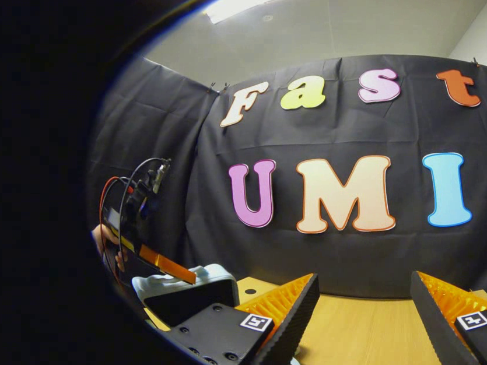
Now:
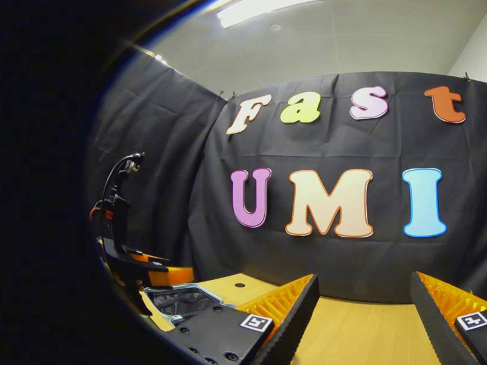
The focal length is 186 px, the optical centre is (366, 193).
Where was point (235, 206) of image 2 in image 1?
[237, 204]
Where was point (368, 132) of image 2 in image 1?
[381, 116]
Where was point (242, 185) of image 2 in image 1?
[242, 181]
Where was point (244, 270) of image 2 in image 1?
[252, 274]
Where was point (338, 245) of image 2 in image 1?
[357, 240]
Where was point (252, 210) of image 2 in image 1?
[256, 208]
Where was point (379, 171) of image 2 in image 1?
[397, 157]
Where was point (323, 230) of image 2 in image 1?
[340, 225]
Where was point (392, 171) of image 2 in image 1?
[411, 157]
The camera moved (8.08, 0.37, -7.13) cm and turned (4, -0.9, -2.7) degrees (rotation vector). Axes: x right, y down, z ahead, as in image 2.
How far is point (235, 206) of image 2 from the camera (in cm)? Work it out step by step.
In image 1: (237, 204)
Lens distortion: too large to triangulate
Depth ≈ 76.3 cm
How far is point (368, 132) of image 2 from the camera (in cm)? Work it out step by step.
In image 1: (381, 116)
Lens distortion: too large to triangulate
Depth ≈ 81.2 cm
